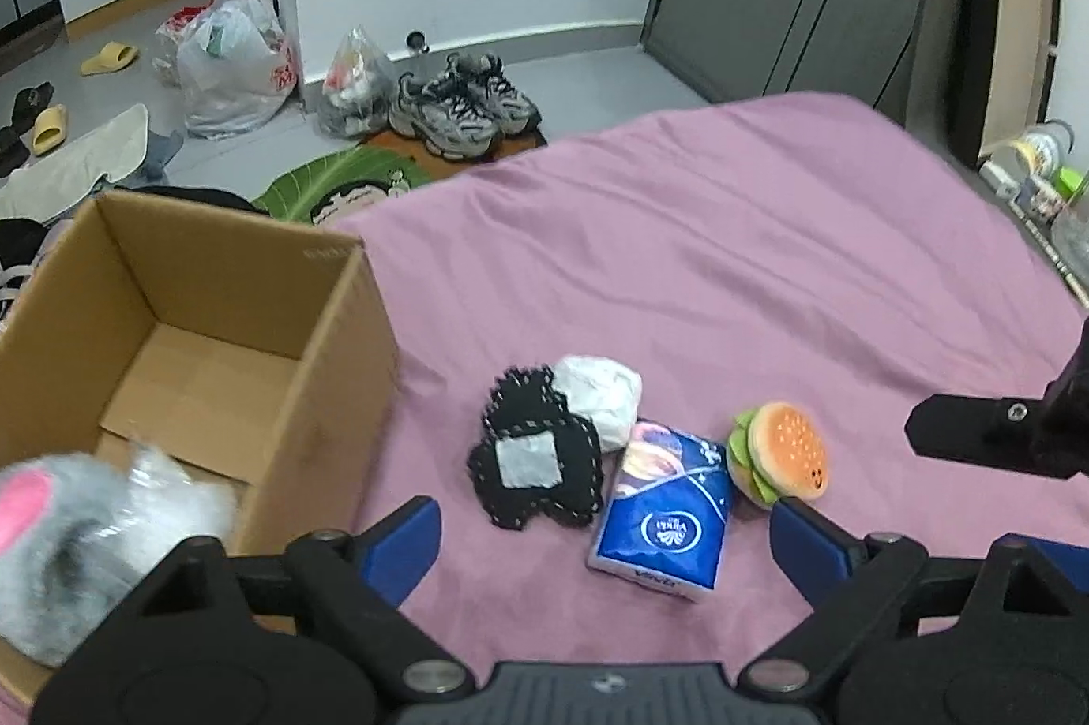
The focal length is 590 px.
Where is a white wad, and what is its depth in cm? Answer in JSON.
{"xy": [602, 393], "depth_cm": 25.7}
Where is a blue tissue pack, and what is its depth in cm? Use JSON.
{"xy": [663, 521], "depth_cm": 23.5}
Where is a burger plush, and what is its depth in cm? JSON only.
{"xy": [782, 454], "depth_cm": 23.9}
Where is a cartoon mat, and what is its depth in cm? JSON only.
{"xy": [338, 194], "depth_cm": 93.0}
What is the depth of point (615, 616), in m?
0.23
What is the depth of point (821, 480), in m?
0.25
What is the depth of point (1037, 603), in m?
0.07
